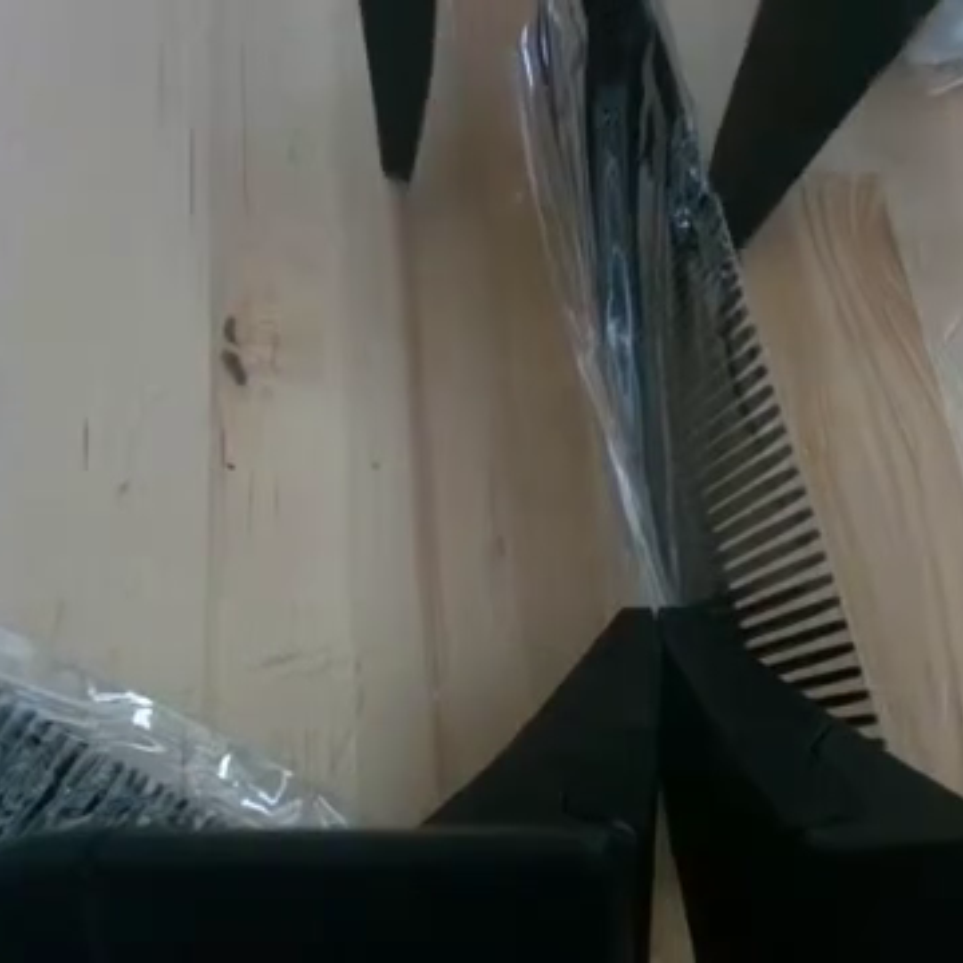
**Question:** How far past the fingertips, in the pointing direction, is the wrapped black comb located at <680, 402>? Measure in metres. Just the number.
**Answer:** 0.006

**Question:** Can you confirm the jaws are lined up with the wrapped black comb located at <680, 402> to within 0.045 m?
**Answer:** yes

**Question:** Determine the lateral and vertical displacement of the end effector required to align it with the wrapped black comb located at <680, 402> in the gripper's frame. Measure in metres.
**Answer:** right: 0.001, then up: 0.030

